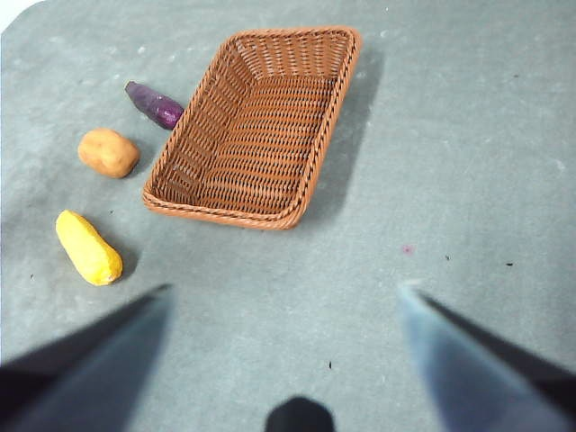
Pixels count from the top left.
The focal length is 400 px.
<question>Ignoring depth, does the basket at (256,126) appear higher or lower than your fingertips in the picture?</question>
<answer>Higher</answer>
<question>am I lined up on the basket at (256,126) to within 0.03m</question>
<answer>No</answer>
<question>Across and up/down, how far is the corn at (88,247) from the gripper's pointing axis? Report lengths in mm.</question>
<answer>Left 227mm, down 125mm</answer>
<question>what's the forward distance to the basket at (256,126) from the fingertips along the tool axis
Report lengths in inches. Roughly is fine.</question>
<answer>16in</answer>
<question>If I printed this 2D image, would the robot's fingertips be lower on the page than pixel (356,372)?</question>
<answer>No</answer>
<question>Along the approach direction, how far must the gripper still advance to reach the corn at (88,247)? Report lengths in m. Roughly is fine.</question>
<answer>0.29m</answer>
